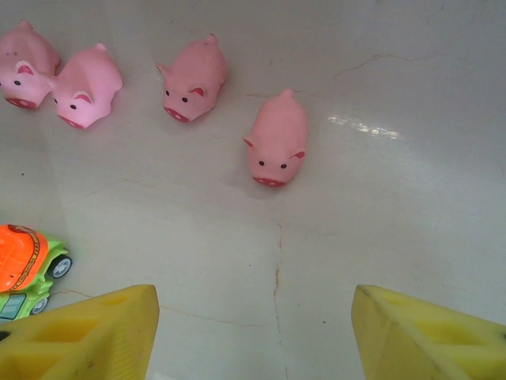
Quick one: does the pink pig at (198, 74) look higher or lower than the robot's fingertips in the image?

higher

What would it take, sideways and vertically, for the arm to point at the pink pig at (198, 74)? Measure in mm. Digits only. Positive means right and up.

-32, +52

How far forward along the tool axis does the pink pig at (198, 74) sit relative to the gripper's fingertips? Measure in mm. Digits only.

110

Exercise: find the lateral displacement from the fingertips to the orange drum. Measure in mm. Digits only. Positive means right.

-108

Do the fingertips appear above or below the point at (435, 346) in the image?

above

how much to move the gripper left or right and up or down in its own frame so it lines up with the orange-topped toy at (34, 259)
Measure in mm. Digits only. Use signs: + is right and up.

-106, -23

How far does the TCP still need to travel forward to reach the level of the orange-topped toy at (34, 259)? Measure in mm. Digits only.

47

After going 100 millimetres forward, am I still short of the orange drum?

nope

